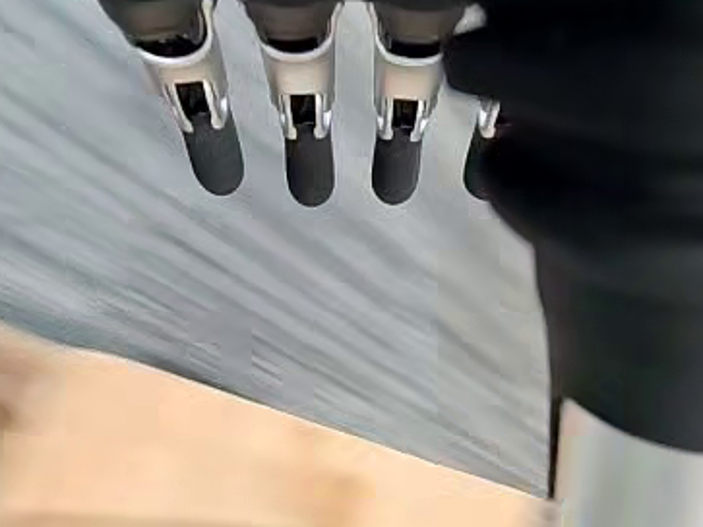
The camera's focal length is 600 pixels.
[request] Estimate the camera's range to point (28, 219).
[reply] around 60.4 centimeters
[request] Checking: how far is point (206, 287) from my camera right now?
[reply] around 72.7 centimeters
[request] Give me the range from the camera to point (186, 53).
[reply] around 13.1 centimeters
